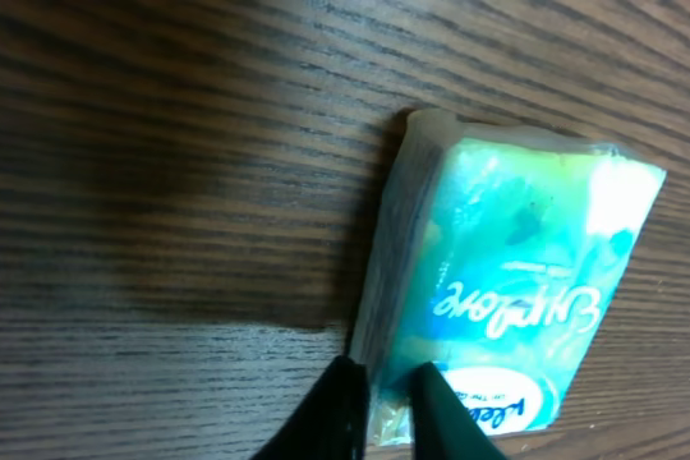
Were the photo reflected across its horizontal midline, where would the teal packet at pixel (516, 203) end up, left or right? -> right
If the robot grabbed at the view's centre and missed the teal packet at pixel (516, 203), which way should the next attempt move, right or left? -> right
